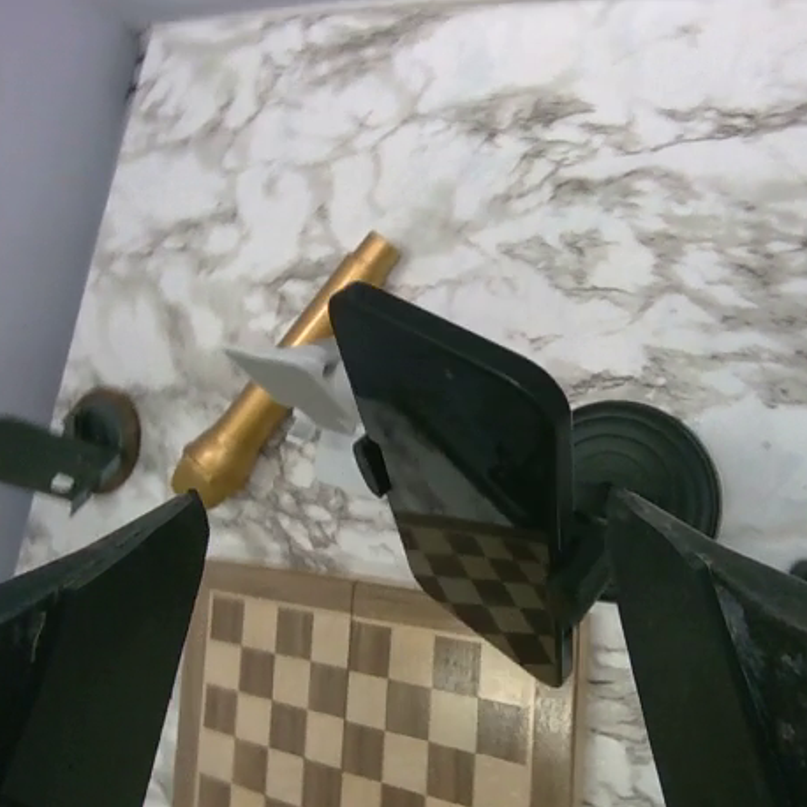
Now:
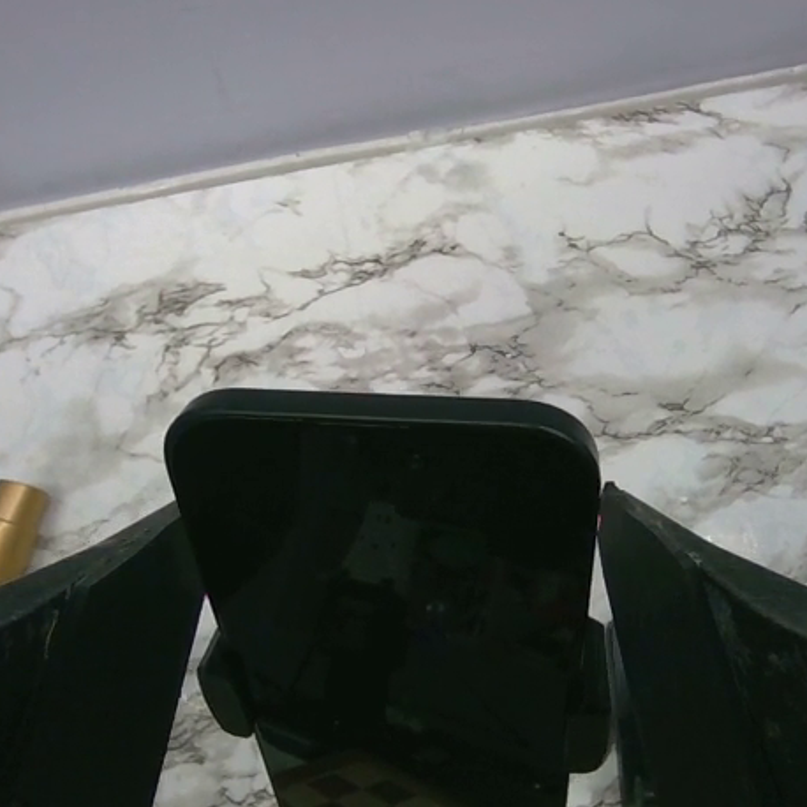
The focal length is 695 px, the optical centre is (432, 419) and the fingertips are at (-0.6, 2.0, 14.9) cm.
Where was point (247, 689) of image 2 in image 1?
[383, 470]
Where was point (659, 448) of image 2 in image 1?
out of view
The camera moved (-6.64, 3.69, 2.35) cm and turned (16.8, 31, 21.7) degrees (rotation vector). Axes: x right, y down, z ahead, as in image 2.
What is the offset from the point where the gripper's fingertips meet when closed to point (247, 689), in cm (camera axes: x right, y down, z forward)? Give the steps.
In image 1: (383, 470)
Lens distortion: small
With the camera's turn undone = (383, 470) rotated by (-16.8, -31, -21.7) degrees = (9, 827)
Disparity in x = 9 − 247 = -238 px
Pixels from centre = 9 − 432 = -423 px
Depth = (focal length × move right − pixels from centre × move ahead) / disparity = (695 × (-6.64) − (-423) × 2.35) / (-238) = (-4614.8 − (-994.05)) / (-238) = -3620.75 / (-238) = 15.2 cm
Right of the camera = (x − centre x) × depth / focal length = (247 − 432) × 15.2 / 695 = -4.0 cm
Down from the camera = (y − centre y) × depth / focal length = (689 − 419) × 15.2 / 695 = 5.9 cm
From the fingertips = (right, down, depth) − fingertips = (-4.0, 5.9, 15.2) − (-0.6, 2.0, 14.9) = (-3.4, 3.9, 0.3) cm
Between the fingers? no
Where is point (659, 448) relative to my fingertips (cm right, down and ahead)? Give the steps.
In image 1: out of view, so can't triangulate
Depth by eye ≈ 37.9 cm
Right of the camera = (x − centre x) × depth / focal length = (659 − 432) × 37.9 / 695 = 12.4 cm
Down from the camera = (y − centre y) × depth / focal length = (448 − 419) × 37.9 / 695 = 1.6 cm
From the fingertips = (right, down, depth) − fingertips = (12.4, 1.6, 37.9) − (-0.6, 2.0, 14.9) = (13.0, -0.4, 23.0) cm
Between the fingers? no
